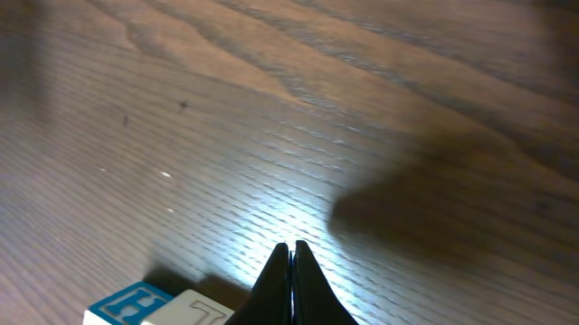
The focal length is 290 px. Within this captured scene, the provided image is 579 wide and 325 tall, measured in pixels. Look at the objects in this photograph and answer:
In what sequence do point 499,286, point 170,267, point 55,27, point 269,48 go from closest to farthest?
point 499,286 → point 269,48 → point 170,267 → point 55,27

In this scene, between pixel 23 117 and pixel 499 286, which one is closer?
pixel 499 286

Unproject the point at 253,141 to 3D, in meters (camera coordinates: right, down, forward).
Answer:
(-0.014, -0.009, 0.127)

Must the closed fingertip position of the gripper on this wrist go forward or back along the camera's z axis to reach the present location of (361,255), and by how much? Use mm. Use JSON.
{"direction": "forward", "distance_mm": 18}

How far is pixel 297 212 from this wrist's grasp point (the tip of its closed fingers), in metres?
0.030

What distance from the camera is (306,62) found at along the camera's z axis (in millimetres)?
118

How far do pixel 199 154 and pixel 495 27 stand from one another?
0.407 feet

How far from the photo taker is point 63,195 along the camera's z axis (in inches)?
6.76

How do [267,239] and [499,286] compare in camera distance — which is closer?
[499,286]

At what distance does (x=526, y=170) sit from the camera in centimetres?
9.4

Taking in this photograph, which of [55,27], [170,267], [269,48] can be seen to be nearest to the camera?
[269,48]

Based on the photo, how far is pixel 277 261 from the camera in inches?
3.15

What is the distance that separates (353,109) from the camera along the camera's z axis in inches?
4.42

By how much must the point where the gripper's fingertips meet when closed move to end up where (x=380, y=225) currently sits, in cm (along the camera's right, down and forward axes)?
(3.5, -1.1, 1.5)

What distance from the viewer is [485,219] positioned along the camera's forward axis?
98 mm

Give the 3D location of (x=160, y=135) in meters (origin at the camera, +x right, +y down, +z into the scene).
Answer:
(-0.063, -0.013, 0.145)

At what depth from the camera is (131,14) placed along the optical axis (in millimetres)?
149

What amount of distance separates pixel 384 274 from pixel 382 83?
7.2 centimetres

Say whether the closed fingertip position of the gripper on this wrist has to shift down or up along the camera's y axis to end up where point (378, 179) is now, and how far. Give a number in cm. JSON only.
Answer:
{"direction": "up", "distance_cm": 2.8}

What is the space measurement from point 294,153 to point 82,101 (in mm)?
129

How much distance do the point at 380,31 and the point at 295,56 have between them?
0.034 metres

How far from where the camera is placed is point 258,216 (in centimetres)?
12.8

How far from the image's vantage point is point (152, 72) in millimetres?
146

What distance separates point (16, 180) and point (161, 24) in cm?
14.4

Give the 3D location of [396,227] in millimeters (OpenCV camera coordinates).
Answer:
(41, 25, 108)

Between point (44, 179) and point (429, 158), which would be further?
point (44, 179)

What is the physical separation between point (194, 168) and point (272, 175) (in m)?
0.040
